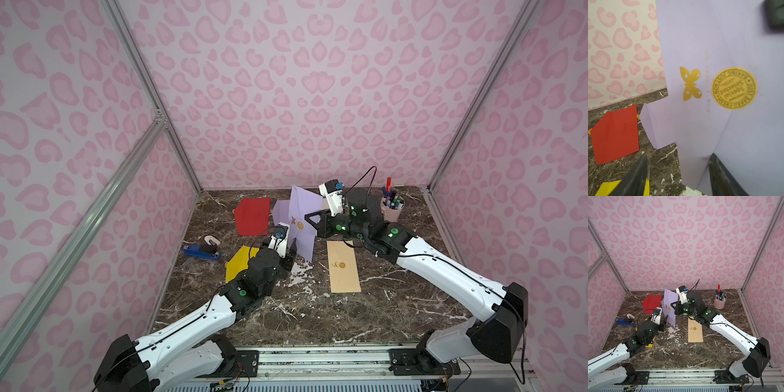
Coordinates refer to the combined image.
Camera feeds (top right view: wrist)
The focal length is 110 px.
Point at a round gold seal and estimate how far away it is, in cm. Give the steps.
Pixel: (734, 88)
Edges: (734, 67), (734, 109)
Size in pixels = 109 - 67 = 42 px
True size ≈ 2.4 cm
Distance = focal length · true size / size in pixels = 110 · 2.4 / 42 = 6.3 cm
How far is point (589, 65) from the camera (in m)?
0.458
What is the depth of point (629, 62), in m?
0.497
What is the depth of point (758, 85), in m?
0.061
